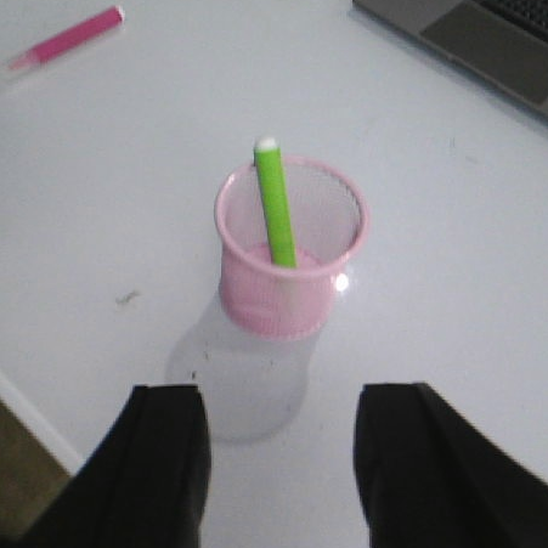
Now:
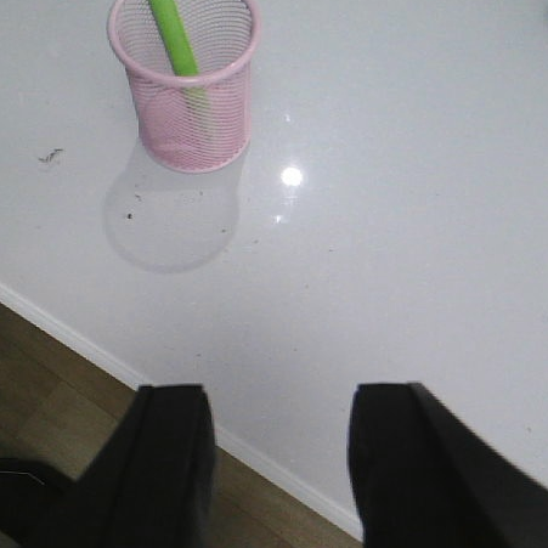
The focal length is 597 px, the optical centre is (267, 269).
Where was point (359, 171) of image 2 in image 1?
[436, 368]
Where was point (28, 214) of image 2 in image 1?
[94, 355]
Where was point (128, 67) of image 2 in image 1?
[226, 245]
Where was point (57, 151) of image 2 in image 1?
[135, 294]
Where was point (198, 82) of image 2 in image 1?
[293, 276]
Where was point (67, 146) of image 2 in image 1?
[145, 290]
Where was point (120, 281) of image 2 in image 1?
hidden
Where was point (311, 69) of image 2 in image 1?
[400, 248]
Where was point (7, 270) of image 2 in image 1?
[61, 414]
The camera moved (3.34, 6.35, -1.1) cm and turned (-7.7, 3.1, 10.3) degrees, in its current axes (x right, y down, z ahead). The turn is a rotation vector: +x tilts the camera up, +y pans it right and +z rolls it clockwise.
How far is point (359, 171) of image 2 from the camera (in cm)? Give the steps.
In image 1: (436, 368)
Lens distortion: small
Without the rotation = (436, 368) rotated by (7.7, -3.1, -10.3) degrees = (408, 258)
Parallax in y = 258 - 171 = 87 px
Pixels from centre = 258 - 269 = -11 px
Depth = (focal length · move down - pixels from centre · move ahead) / parallax = (597 · 6.35 - (-11) · (-1.1)) / 87 = (3790.95 - 12.1) / 87 = 3778.85 / 87 = 43.4 cm
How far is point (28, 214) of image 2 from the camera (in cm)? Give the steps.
In image 1: (94, 355)
Lens distortion: small
Without the rotation = (94, 355) rotated by (7.7, -3.1, -10.3) degrees = (72, 308)
Parallax in y = 308 - 214 = 94 px
Pixels from centre = 308 - 269 = 39 px
Depth = (focal length · move down - pixels from centre · move ahead) / parallax = (597 · 6.35 - 39 · (-1.1)) / 94 = (3790.95 - (-42.9)) / 94 = 3833.85 / 94 = 40.8 cm
